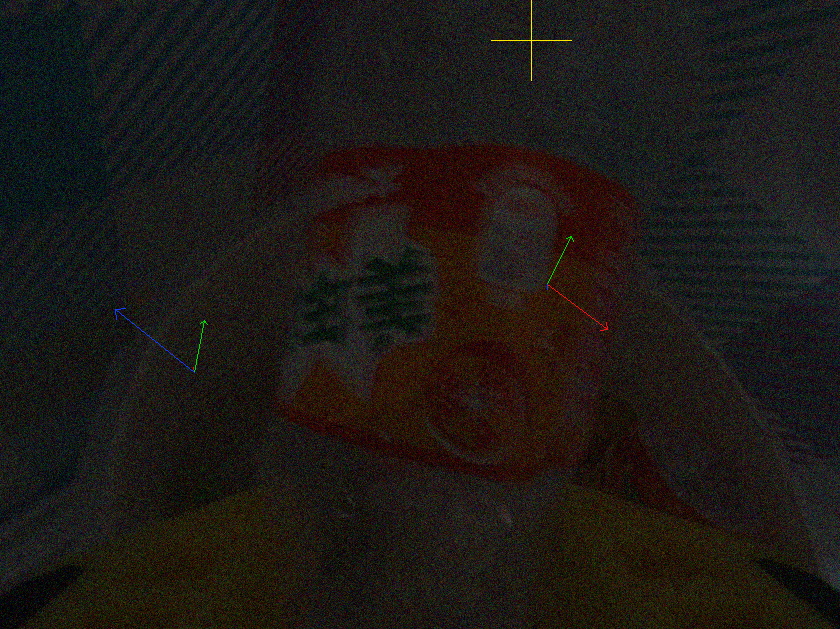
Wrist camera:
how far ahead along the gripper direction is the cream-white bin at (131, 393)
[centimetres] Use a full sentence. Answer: Only counting the approach direction, the cream-white bin at (131, 393) is forward of the fingertip plane by 5.4 cm.
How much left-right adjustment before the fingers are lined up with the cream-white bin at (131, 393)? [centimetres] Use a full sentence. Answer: For the fingers to line up with the cream-white bin at (131, 393), the hand should shift 8.1 cm to the left.
